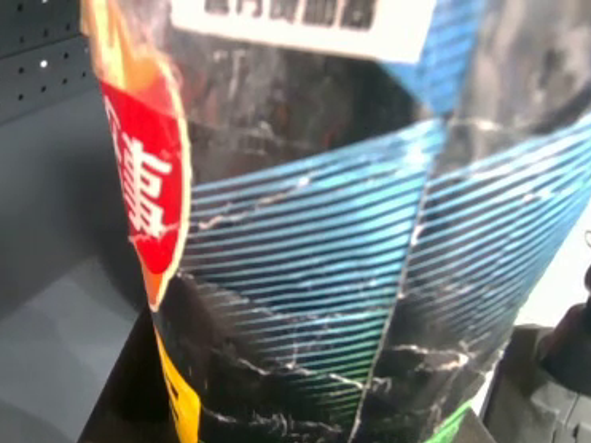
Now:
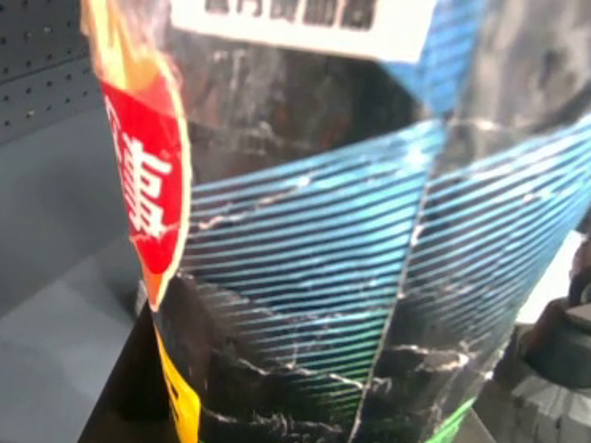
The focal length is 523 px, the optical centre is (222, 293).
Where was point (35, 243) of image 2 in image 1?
[49, 228]
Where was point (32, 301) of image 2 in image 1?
[46, 292]
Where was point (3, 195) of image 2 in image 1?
[15, 174]
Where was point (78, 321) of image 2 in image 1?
[95, 314]
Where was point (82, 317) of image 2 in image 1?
[98, 311]
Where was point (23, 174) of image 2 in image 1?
[35, 152]
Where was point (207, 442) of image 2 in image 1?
on the gripper
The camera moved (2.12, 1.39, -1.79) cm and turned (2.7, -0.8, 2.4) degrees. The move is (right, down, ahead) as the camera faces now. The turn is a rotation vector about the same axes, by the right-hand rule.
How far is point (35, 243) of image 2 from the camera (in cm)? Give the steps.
In image 1: (49, 228)
Lens distortion: small
Corrected for the turn = (49, 228) rotated by (-2.7, 0.8, -2.4) degrees = (56, 260)
Shift in x = 56 - 35 = 21 px
Pixels from centre = 56 - 222 = -166 px
Depth = (focal length * move right - pixels from centre * move ahead) / shift = (523 * 2.12 - (-166) * (-1.79)) / 21 = (1108.76 - 297.14) / 21 = 811.62 / 21 = 38.6 cm
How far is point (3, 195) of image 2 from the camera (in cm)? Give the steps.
In image 1: (15, 174)
Lens distortion: small
Corrected for the turn = (15, 174) rotated by (-2.7, 0.8, -2.4) degrees = (21, 209)
Shift in x = 21 - 3 = 18 px
Pixels from centre = 21 - 222 = -201 px
Depth = (focal length * move right - pixels from centre * move ahead) / shift = (523 * 2.12 - (-201) * (-1.79)) / 18 = (1108.76 - 359.79) / 18 = 748.97 / 18 = 41.6 cm
